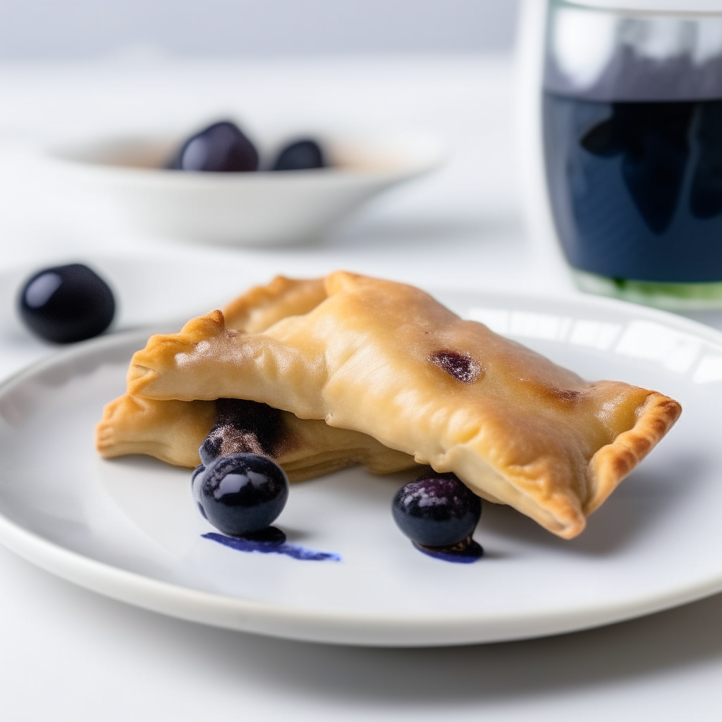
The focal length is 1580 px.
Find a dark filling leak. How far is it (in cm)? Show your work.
Location: (244, 428)
Edges: (209, 431), (280, 426)
Apparent span = √((280 − 209)² + (431 − 426)²) = 71 px
Real span ≈ 1.3 cm
Distance = focal length × real span ÷ apparent span = 1580 × 1.3 ÷ 71 = 28.9 cm
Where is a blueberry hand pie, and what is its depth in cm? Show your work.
Location: (411, 393)
Edges: (155, 336), (649, 449)
Apparent span = √((649 − 155)² + (449 − 336)²) = 507 px
Real span ≈ 9.3 cm
Distance = focal length × real span ÷ apparent span = 1580 × 9.3 ÷ 507 = 29.0 cm
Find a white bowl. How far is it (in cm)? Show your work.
Location: (241, 190)
Edges: (65, 187), (441, 161)
Apparent span = √((441 − 65)² + (187 − 161)²) = 377 px
Real span ≈ 11.0 cm
Distance = focal length × real span ÷ apparent span = 1580 × 11.0 ÷ 377 = 46.1 cm
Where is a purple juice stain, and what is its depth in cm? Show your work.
Location: (271, 545)
Edges: (201, 535), (339, 558)
Apparent span = √((339 − 201)² + (558 − 535)²) = 140 px
Real span ≈ 2.4 cm
Distance = focal length × real span ÷ apparent span = 1580 × 2.4 ÷ 140 = 27.1 cm
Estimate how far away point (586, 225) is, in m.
0.399
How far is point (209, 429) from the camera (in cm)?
29.7
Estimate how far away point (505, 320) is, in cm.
35.4
